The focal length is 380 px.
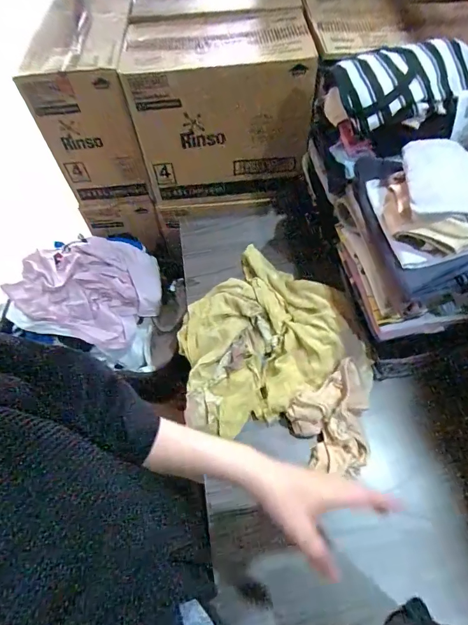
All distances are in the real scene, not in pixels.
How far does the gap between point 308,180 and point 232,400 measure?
1.635 feet

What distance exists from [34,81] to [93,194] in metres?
0.302

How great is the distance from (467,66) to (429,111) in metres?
0.098

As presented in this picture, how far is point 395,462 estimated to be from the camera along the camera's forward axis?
692 mm

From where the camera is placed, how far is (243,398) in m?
0.642

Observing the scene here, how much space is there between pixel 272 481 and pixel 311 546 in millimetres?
73

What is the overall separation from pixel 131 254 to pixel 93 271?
0.135m

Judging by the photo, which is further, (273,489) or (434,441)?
(434,441)

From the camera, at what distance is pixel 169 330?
106.0 cm

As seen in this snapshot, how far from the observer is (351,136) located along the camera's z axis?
0.600 metres

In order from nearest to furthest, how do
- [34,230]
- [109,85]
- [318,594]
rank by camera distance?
[318,594] → [109,85] → [34,230]

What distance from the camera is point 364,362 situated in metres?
0.631

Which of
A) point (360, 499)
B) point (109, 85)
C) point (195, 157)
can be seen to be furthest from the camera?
point (195, 157)

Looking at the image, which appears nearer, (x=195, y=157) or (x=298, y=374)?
(x=298, y=374)

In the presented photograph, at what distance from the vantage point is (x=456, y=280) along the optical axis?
0.487 m

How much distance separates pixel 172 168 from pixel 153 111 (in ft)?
0.511

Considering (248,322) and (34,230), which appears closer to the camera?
(248,322)

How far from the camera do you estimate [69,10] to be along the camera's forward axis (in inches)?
33.01

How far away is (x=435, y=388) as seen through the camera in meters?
0.652

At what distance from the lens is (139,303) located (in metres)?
1.001

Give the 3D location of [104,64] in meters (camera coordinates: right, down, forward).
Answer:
(-0.244, -0.468, 0.701)

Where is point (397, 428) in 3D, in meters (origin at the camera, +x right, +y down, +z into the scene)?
(0.297, 0.210, 0.684)

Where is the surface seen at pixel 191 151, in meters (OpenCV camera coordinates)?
(-0.102, -0.384, 0.890)
